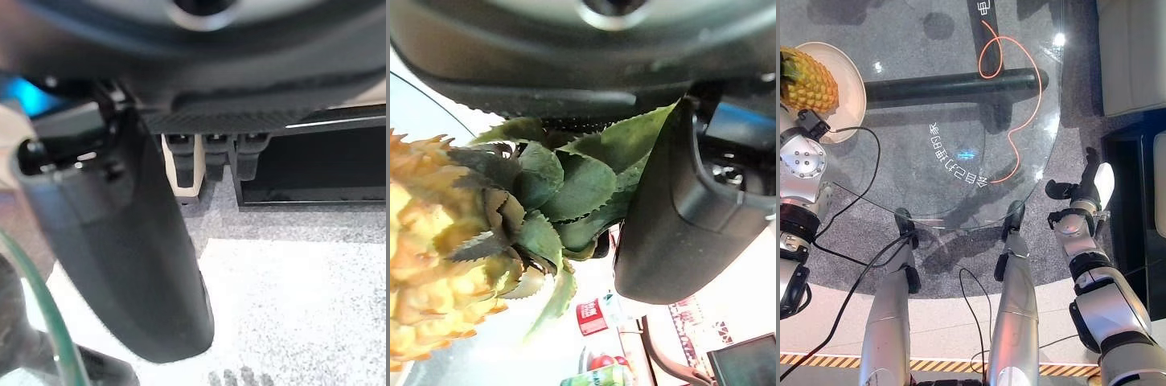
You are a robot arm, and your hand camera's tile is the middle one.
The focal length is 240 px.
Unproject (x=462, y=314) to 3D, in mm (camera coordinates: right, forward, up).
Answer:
(-41, 87, -42)

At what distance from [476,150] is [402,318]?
5.7 cm

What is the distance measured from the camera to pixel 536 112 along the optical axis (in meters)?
0.07

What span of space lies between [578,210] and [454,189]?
38mm

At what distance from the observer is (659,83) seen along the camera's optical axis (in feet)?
0.17

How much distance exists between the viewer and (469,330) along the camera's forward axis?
0.09 m

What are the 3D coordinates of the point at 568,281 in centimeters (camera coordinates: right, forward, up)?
(-0.5, 8.6, -3.2)

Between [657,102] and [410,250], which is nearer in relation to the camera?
[657,102]

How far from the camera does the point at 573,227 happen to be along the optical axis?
0.08 metres

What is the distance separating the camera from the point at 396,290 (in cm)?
7.8

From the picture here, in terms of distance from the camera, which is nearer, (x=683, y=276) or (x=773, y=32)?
(x=773, y=32)

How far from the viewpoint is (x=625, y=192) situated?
7.5cm

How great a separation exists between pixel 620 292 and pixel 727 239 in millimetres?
47

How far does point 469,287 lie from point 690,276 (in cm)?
6.9

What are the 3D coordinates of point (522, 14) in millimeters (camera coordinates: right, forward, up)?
(-10, 42, 29)

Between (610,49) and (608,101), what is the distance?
13mm

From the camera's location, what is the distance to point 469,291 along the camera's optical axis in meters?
0.08

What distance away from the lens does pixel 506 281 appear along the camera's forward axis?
0.09m

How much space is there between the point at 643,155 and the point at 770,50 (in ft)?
0.12

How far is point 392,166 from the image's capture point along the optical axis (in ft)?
0.27

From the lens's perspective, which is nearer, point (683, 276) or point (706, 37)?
point (706, 37)
